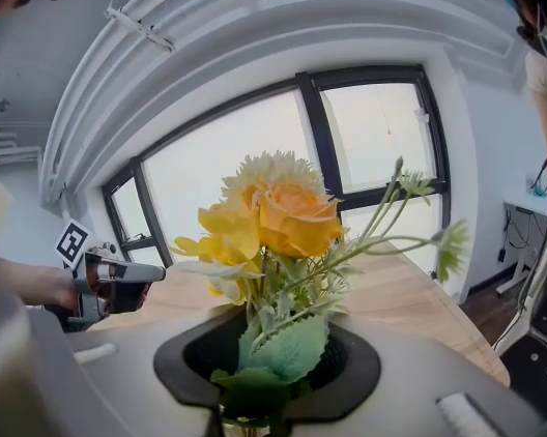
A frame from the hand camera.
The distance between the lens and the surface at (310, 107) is 0.852 m.
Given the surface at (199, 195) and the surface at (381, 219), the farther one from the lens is the surface at (199, 195).
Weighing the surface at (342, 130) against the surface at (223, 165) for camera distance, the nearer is the surface at (342, 130).
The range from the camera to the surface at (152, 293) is 0.647 m.
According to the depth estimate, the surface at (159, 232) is 1.402 m from the camera.
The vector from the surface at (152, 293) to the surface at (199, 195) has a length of 0.858 m.
